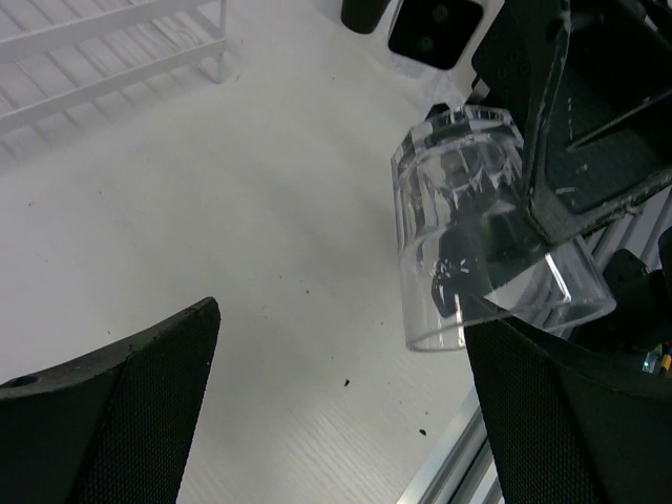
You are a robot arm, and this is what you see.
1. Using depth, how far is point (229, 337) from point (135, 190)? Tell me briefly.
Looks like 14.8 centimeters.
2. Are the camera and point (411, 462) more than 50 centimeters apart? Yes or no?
No.
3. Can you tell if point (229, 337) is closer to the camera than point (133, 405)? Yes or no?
No.
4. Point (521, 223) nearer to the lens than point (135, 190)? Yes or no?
Yes.
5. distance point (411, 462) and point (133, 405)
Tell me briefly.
Best guess: 26.1 centimeters.
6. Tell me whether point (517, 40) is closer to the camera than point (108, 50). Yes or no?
Yes.
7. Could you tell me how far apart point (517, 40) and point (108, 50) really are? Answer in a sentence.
They're about 39.6 centimeters apart.
